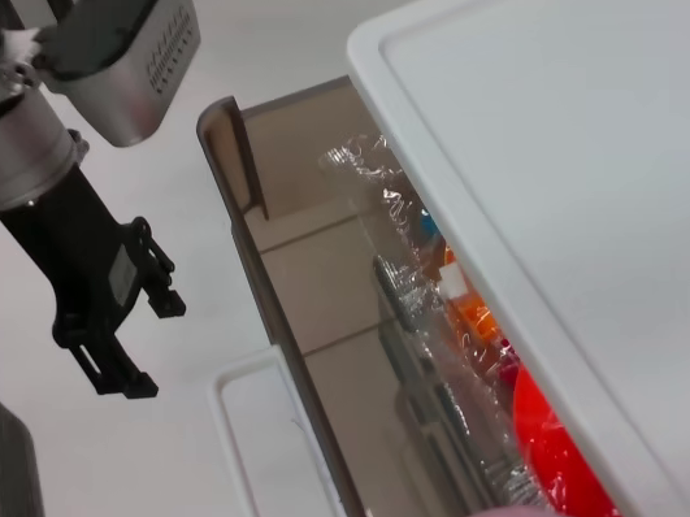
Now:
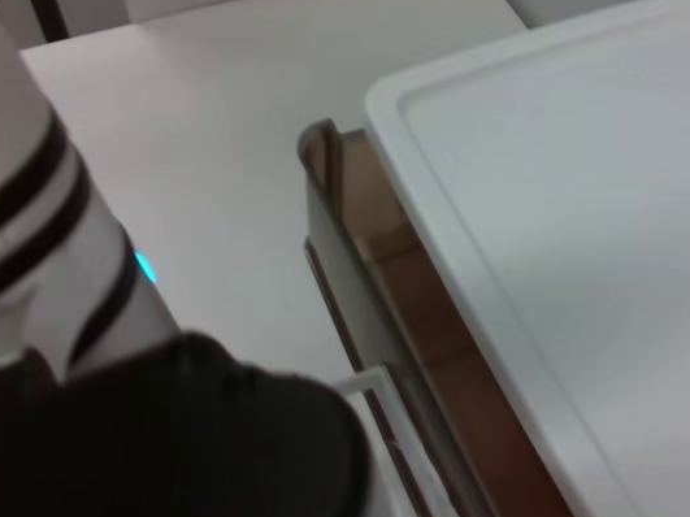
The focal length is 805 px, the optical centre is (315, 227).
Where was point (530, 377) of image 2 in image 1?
[519, 300]
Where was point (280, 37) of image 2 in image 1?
[283, 8]
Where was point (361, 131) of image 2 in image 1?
[347, 78]
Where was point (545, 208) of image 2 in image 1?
[531, 136]
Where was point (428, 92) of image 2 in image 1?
[410, 33]
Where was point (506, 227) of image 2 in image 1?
[492, 158]
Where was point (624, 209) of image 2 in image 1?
[612, 131]
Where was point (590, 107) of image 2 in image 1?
[575, 33]
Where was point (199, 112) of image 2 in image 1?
[207, 89]
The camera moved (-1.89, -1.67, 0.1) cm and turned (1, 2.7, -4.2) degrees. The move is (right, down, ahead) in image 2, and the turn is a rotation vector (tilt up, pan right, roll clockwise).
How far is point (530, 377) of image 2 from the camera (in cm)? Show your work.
Match in image 1: (519, 300)
Lens distortion: small
Corrected for the turn = (519, 300) rotated by (-1, -2.7, 4.2) degrees = (473, 327)
Shift in x = 473 - 530 = -57 px
Pixels from centre = 473 - 315 = 158 px
Depth = (focal length * move right - pixels from centre * move ahead) / shift = (805 * (-1.89) - 158 * 0.1) / (-57) = (-1521.45 - 15.8) / (-57) = -1537.25 / (-57) = 27.0 cm
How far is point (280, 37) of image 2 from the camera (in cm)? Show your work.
Match in image 1: (283, 8)
Lens distortion: small
Corrected for the turn = (283, 8) rotated by (-1, -2.7, 4.2) degrees = (261, 19)
Shift in x = 261 - 280 = -19 px
Pixels from centre = 261 - 315 = -54 px
Depth = (focal length * move right - pixels from centre * move ahead) / shift = (805 * (-1.89) - (-54) * 0.1) / (-19) = (-1521.45 - (-5.4)) / (-19) = -1516.05 / (-19) = 79.8 cm
